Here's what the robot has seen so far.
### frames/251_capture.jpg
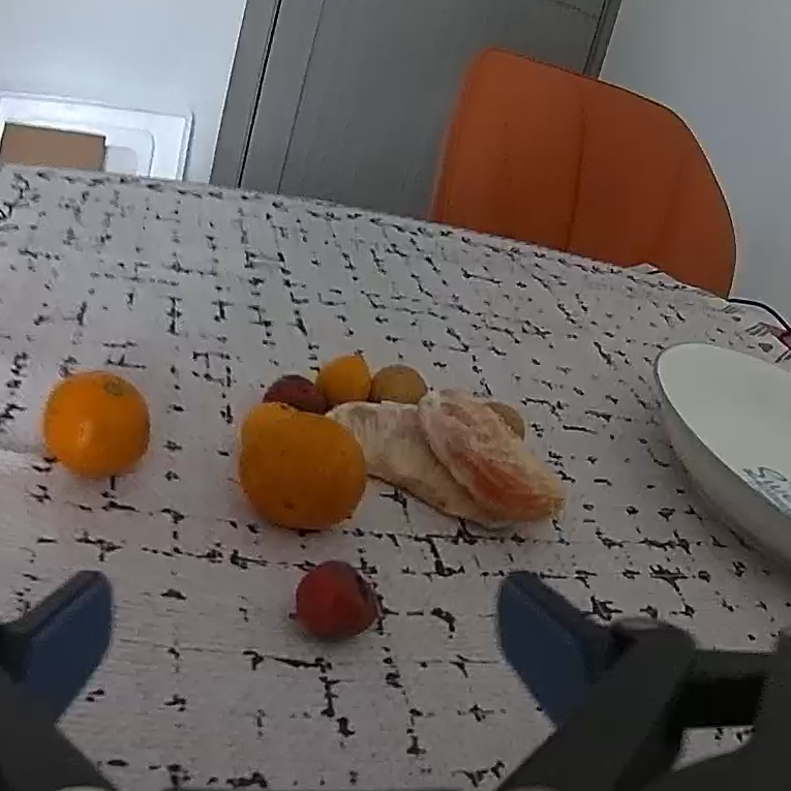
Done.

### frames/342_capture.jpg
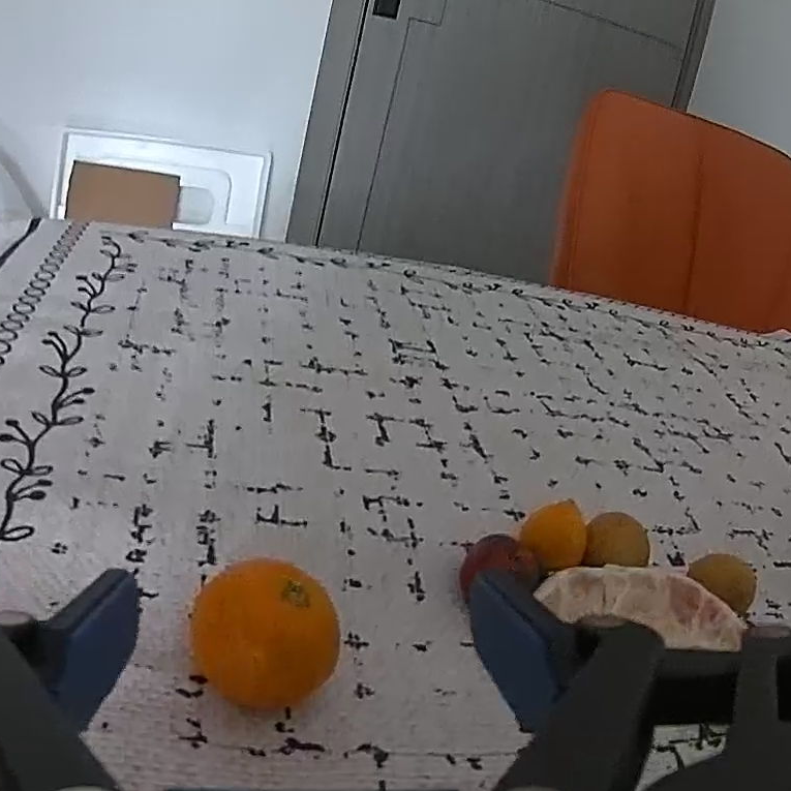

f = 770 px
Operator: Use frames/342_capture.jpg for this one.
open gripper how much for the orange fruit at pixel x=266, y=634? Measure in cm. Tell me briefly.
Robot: Best guess: 3.8 cm.
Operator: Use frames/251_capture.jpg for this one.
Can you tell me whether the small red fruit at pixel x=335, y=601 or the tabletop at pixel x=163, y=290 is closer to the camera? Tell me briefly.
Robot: The small red fruit is closest.
